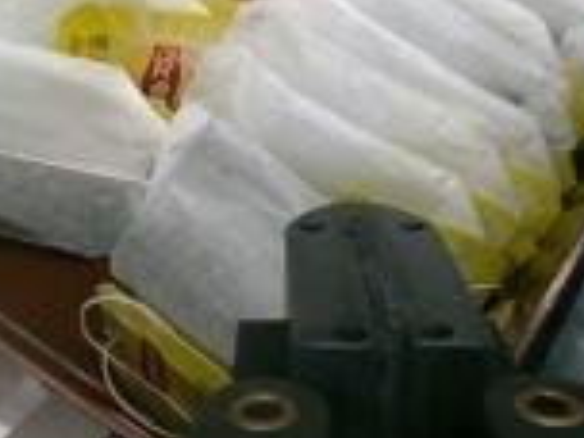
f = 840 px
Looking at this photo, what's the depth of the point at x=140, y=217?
It's about 0.132 m away.
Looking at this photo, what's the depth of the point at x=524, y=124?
It's about 0.133 m away.
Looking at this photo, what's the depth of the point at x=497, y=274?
It's about 0.135 m away.
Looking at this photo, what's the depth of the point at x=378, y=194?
It's about 0.131 m away.
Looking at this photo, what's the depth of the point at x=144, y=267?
It's about 0.135 m away.
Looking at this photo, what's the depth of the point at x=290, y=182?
It's about 0.131 m away.
